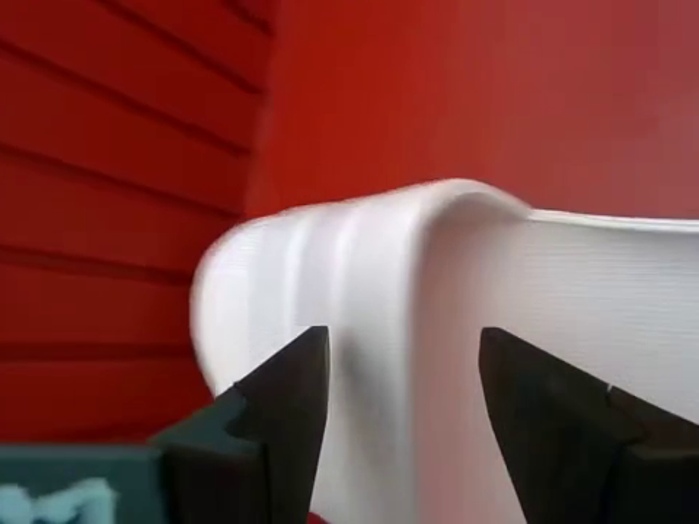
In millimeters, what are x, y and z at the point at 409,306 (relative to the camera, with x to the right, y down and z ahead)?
(15, 11, 116)

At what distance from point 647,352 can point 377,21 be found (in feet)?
0.549

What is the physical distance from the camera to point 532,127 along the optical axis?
16.0 centimetres

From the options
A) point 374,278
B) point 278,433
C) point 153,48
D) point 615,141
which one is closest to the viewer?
point 278,433

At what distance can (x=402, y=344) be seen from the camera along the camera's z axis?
4.53 inches

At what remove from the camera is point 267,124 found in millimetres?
234

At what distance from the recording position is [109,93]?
0.176m

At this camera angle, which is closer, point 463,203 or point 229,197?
point 463,203

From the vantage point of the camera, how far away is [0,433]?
0.156 metres

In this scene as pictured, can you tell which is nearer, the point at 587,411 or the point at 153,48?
the point at 587,411

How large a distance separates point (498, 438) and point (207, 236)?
0.523 ft

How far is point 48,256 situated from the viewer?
163 millimetres

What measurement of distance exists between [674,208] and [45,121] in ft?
0.655

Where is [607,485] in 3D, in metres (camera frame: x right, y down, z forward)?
(0.033, 0.029, 0.060)

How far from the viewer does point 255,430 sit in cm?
6.1

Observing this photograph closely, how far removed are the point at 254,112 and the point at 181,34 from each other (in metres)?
0.047

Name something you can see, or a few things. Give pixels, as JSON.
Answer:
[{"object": "pale slide", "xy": [501, 320]}]

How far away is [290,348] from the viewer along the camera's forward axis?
0.090 m
